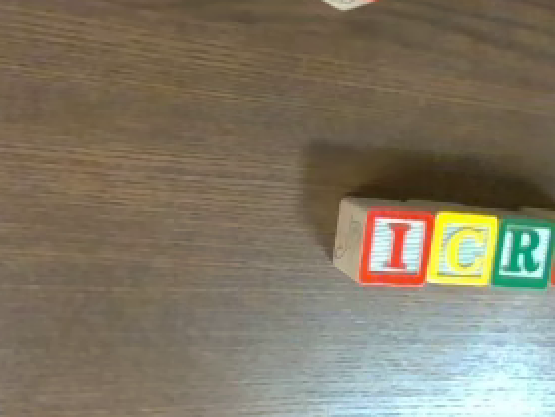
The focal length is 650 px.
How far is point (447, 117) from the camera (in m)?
0.29
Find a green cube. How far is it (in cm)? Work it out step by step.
Position in the image: (527, 233)
Endpoints: (520, 286), (528, 220)
Size in pixels = √((528 − 520)² + (286 − 220)²) = 66 px
Physical size ≈ 2.9 cm
Distance from the camera = focal length × physical size ÷ size in pixels = 650 × 2.9 ÷ 66 = 28.6 cm
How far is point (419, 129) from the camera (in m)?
0.29
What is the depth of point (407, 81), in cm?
28.4
